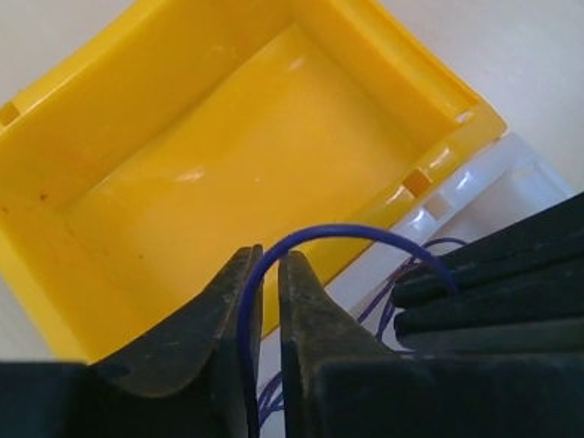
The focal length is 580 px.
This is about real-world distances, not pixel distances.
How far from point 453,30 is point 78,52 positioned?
171 mm

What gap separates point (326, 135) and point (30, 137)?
124mm

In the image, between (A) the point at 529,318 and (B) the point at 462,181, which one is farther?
(B) the point at 462,181

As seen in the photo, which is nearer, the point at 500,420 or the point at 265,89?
the point at 500,420

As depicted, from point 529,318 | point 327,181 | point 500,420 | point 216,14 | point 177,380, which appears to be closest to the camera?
point 500,420

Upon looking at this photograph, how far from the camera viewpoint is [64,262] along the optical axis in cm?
22.3

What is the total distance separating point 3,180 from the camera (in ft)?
0.716

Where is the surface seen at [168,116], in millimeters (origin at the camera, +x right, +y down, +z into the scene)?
(-57, -47, 265)

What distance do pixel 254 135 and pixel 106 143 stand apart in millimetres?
66

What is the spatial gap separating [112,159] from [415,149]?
0.447 feet

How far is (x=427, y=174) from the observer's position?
181 mm

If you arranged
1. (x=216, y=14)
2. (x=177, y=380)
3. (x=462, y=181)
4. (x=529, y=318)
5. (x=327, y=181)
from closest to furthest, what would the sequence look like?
(x=177, y=380)
(x=529, y=318)
(x=462, y=181)
(x=216, y=14)
(x=327, y=181)

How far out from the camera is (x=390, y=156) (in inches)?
10.26

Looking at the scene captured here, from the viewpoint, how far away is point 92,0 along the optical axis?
291 millimetres

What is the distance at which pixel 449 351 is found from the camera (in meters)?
0.114

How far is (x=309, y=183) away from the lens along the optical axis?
26.2 cm

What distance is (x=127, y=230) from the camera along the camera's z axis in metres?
0.265

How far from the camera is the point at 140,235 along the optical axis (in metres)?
0.264

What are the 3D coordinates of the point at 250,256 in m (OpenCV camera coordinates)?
(-0.010, 0.009, 0.147)

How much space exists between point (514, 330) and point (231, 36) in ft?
0.628

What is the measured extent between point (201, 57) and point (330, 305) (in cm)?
17.1

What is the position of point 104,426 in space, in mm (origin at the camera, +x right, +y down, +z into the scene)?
(-15, 16, 45)

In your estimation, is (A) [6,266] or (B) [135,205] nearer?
(A) [6,266]
